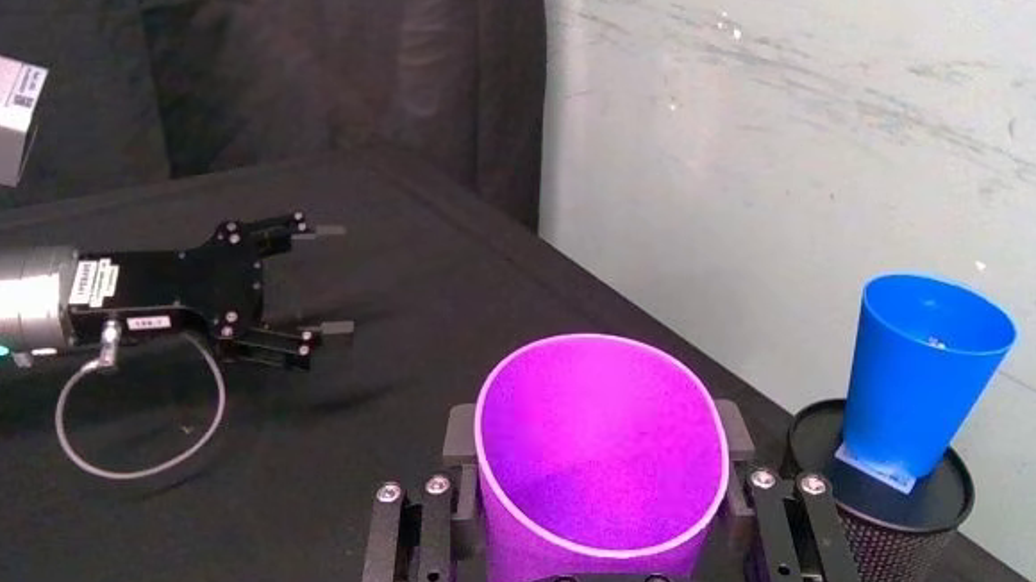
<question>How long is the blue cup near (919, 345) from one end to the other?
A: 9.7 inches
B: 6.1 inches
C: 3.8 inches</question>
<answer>C: 3.8 inches</answer>
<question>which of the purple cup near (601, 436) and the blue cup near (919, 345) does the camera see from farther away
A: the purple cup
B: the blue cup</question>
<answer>B: the blue cup</answer>
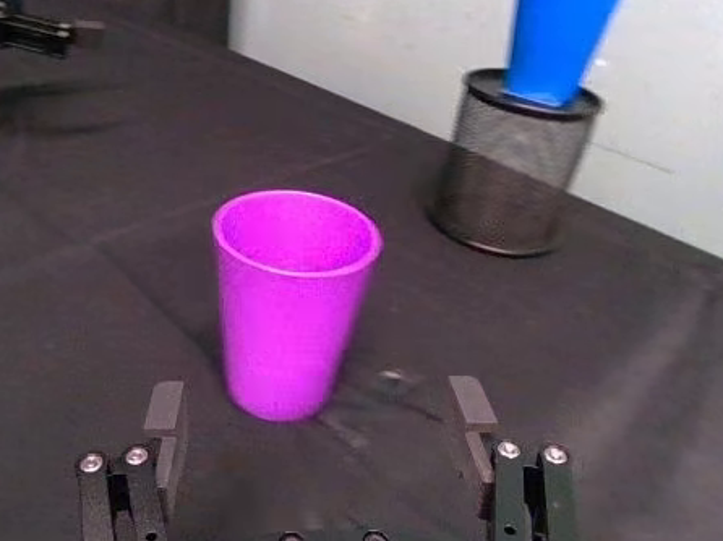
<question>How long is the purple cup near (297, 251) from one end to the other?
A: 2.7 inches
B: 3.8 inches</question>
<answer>B: 3.8 inches</answer>
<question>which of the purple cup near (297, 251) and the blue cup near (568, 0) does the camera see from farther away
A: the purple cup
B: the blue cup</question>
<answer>B: the blue cup</answer>
